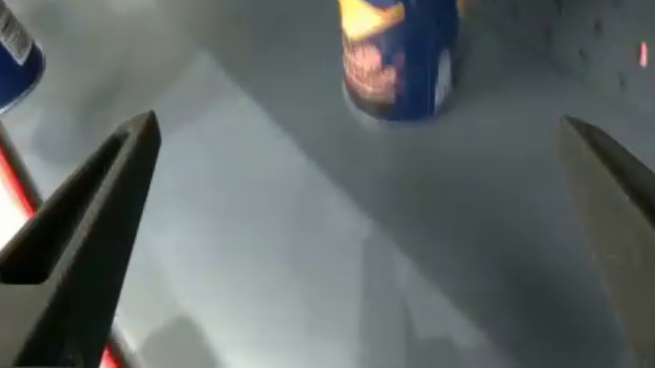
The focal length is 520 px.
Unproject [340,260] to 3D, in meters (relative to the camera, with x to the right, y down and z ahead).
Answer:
(0.006, 0.040, 0.276)

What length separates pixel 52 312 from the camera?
0.075 m

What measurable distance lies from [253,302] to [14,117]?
21.5 cm

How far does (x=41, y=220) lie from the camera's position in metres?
0.088

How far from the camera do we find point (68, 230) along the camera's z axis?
91 millimetres

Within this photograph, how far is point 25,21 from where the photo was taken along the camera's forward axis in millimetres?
379

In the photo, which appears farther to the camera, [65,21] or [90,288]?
[65,21]

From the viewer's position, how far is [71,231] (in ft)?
0.299

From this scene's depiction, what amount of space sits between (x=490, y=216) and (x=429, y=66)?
0.086m

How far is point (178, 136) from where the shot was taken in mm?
319

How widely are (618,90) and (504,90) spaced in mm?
60

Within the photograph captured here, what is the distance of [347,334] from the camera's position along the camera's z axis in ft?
0.854

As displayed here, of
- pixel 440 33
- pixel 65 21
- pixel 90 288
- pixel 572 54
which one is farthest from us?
pixel 65 21

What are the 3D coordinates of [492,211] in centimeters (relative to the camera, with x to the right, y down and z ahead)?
(8.8, 1.4, 27.7)

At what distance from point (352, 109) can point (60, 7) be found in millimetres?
248

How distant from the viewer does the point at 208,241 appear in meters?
0.288

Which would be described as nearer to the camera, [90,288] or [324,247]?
[90,288]

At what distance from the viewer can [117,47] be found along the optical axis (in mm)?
356

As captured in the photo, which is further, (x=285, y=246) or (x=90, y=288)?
(x=285, y=246)

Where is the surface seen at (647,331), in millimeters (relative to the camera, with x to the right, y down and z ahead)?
(55, 25, 90)

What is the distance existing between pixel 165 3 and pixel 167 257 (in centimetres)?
19.4

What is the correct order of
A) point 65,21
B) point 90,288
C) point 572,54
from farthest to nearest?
point 65,21 → point 572,54 → point 90,288

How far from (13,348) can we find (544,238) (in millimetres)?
252
